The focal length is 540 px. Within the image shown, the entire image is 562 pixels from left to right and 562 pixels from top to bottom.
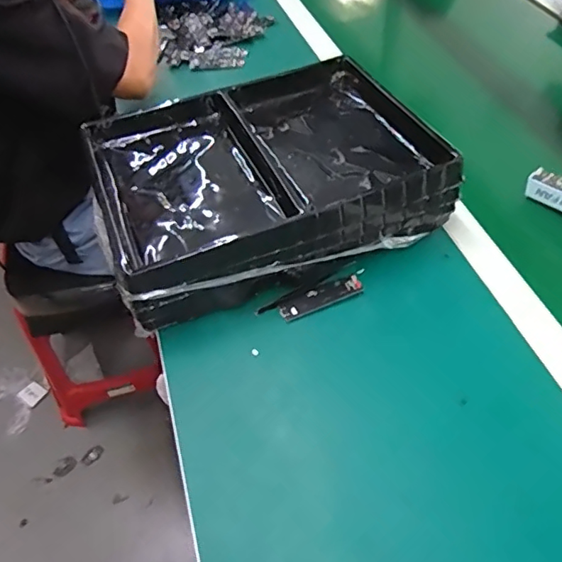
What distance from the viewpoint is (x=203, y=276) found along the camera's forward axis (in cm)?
52.8

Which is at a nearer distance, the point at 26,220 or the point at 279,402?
the point at 279,402

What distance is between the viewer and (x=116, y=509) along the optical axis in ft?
3.879

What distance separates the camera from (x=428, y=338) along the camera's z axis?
1.774ft

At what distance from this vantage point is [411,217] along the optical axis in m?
0.587

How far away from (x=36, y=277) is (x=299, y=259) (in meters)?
0.628

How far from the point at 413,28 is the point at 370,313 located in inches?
55.73

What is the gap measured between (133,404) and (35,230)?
50.5 centimetres

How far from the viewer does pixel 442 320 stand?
1.810ft

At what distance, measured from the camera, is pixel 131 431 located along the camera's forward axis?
1.239 metres

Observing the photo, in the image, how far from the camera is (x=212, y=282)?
0.537m

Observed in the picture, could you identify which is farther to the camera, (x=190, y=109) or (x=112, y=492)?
(x=112, y=492)

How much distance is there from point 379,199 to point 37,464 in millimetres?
1101

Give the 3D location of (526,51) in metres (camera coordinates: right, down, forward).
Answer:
(0.705, -0.660, 1.546)

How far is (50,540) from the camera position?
1.153 metres

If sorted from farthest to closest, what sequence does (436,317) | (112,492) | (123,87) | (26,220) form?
(112,492) > (26,220) > (123,87) > (436,317)

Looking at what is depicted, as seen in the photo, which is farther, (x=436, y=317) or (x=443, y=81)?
(x=443, y=81)

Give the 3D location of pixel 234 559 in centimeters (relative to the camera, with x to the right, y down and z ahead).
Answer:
(-3.6, 21.8, 42.2)

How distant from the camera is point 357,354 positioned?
536mm

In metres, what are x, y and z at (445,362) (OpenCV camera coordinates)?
(0.160, 0.079, 0.524)

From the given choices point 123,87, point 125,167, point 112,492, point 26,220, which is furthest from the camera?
point 112,492

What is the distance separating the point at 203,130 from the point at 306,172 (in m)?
0.171

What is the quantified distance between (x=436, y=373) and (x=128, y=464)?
918 mm
